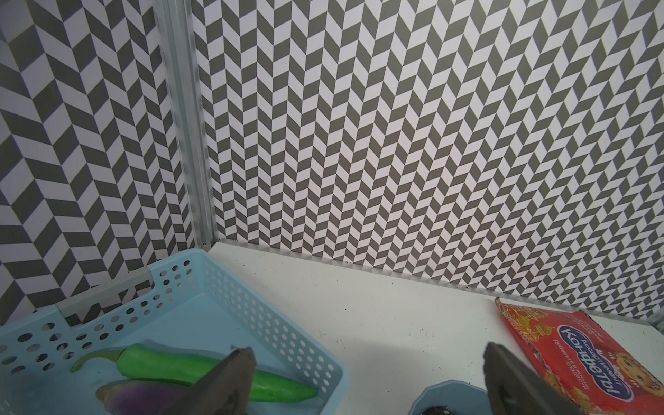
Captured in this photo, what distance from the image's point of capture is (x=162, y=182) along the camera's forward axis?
39.9cm

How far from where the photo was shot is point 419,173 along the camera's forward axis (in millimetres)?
442

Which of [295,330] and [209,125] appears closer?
[295,330]

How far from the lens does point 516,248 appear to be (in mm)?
514

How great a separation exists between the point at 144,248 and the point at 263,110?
0.295m

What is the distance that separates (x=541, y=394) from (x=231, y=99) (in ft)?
1.553

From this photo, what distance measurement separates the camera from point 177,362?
0.932 ft

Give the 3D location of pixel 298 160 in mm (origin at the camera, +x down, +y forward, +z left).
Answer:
(-99, 441, 89)

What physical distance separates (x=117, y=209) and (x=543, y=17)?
646 millimetres

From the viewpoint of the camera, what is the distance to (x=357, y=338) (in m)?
0.405

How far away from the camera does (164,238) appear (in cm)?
43.1

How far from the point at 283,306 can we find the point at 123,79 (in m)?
0.384

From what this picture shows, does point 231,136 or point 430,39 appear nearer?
point 430,39

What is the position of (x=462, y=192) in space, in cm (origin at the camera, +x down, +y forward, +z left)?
(-4.5, 45.6, -23.0)

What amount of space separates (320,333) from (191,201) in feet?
1.178

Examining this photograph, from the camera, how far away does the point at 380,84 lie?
0.371 metres

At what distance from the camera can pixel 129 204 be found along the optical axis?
343mm

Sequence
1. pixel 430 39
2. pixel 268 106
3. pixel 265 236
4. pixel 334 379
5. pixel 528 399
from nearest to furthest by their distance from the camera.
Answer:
pixel 528 399, pixel 334 379, pixel 430 39, pixel 268 106, pixel 265 236

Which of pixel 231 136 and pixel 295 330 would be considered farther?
pixel 231 136

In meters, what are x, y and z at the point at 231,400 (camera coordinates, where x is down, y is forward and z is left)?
(0.059, 0.079, 0.039)

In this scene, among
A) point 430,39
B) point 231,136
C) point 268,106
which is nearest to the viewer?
point 430,39

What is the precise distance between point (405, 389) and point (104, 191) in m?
0.494

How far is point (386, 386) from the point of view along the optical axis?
1.150ft
